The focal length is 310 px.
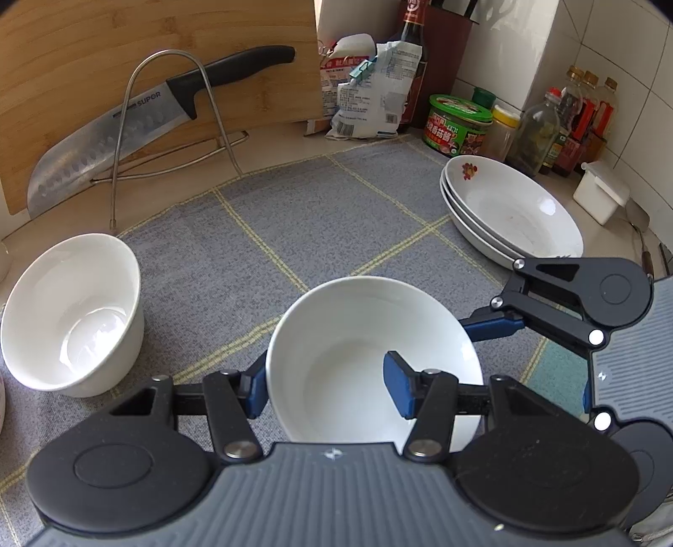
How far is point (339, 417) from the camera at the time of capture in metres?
0.15

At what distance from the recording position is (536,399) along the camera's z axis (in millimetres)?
75

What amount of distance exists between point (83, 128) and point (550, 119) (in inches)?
24.16

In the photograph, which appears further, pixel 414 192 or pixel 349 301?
pixel 414 192

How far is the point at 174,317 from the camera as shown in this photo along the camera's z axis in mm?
198

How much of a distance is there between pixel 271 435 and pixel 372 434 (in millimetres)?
57

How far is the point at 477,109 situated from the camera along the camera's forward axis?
0.40 m

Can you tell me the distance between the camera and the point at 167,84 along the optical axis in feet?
0.68

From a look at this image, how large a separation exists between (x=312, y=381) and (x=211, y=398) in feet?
0.25

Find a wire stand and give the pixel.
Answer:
(168, 126)

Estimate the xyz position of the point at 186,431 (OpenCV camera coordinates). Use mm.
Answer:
(-85, 86, 152)

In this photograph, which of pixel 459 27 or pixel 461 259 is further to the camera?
pixel 459 27

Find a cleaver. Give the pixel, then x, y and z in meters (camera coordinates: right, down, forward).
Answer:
[139,131], at (-0.173, -0.134, 0.217)

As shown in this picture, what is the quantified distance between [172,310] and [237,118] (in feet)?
0.65

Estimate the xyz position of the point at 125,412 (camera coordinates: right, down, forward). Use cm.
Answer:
(-6.1, 3.9, 7.2)

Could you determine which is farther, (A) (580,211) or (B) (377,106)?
(A) (580,211)

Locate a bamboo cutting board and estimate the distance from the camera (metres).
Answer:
(126, 55), 0.177 metres

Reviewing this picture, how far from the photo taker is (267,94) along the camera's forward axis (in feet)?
0.92

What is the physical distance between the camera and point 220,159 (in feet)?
1.09

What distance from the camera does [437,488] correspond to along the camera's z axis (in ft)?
0.15

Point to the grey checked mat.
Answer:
[320,219]
